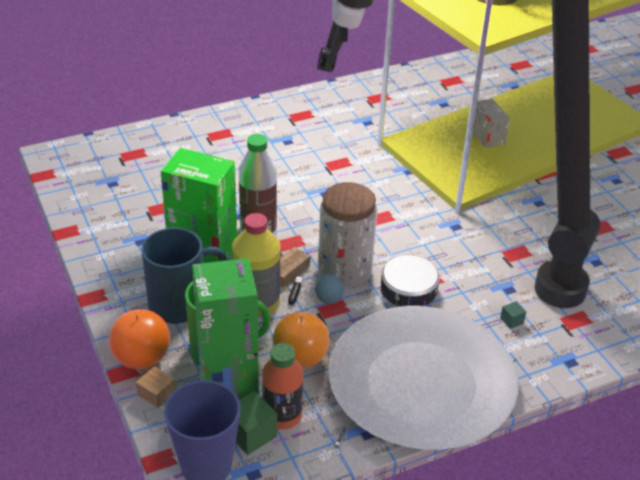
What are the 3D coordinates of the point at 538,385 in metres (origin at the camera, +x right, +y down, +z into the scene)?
(0.296, 0.197, 1.379)

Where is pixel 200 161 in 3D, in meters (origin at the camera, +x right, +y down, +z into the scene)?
(-0.172, -0.113, 1.468)

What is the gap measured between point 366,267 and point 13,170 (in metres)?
1.532

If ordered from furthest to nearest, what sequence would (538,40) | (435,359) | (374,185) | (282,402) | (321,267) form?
1. (538,40)
2. (374,185)
3. (321,267)
4. (435,359)
5. (282,402)

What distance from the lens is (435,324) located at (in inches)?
56.75

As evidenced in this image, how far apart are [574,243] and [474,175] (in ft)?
1.072

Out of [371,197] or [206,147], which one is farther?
[206,147]

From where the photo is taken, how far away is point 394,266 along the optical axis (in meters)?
1.500

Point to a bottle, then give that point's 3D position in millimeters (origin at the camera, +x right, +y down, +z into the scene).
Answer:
[283, 385], at (-45, 179, 1256)

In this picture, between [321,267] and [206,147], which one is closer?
[321,267]

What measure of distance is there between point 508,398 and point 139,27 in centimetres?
233.1

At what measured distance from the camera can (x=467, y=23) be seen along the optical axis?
1506 mm

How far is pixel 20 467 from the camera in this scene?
2.004 meters

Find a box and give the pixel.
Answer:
(490, 123)

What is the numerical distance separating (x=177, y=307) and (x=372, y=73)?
2.452 feet

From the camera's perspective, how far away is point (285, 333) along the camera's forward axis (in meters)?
1.352

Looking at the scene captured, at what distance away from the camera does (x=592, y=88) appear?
192.2 cm

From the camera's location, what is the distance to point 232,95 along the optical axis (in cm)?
302.9

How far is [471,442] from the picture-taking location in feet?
4.185
